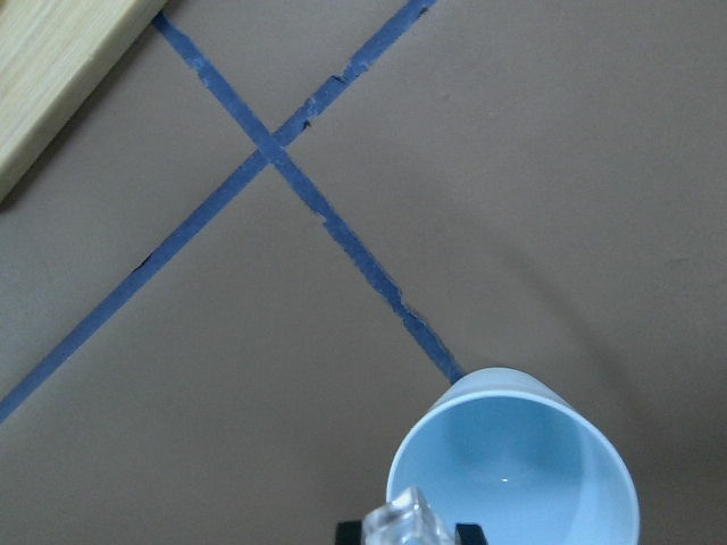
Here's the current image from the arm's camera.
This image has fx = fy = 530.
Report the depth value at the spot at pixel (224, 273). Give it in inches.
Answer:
10.9 inches
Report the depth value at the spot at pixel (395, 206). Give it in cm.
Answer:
25.4 centimeters
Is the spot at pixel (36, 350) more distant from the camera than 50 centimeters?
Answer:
no
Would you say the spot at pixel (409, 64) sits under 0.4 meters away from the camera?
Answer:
yes
